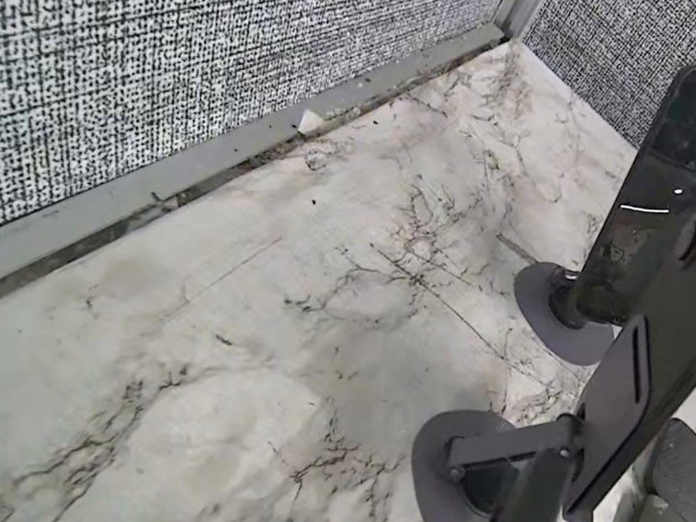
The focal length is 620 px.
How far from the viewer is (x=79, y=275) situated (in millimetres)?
310

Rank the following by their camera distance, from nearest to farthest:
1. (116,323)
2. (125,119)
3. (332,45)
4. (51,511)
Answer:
(51,511) < (116,323) < (125,119) < (332,45)

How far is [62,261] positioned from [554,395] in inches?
10.56

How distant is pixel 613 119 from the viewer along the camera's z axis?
2.318 feet

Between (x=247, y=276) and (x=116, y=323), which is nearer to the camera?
(x=116, y=323)

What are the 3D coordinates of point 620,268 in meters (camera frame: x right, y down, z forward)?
(0.163, 0.004, 0.344)

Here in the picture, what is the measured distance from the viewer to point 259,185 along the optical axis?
0.386 m

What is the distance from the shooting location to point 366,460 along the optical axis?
0.295 meters

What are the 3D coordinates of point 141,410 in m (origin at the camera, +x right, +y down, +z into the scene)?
(-0.081, 0.059, 0.277)

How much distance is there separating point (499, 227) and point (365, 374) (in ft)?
0.590

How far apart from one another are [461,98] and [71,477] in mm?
407

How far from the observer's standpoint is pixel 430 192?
1.454 feet

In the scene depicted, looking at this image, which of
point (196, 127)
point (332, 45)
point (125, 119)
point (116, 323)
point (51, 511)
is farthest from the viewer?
point (332, 45)

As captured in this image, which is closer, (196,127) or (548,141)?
(196,127)

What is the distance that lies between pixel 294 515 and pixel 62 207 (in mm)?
186

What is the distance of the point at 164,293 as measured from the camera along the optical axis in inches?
12.48

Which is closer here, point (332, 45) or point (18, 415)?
point (18, 415)

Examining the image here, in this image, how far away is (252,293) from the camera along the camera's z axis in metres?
0.335

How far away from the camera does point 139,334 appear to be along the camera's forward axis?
0.982ft

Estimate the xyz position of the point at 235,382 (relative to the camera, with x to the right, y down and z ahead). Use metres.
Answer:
(-0.048, 0.054, 0.299)

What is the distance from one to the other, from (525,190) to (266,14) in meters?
0.226

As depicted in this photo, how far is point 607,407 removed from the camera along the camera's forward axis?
0.246 m

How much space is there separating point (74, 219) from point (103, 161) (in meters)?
0.038
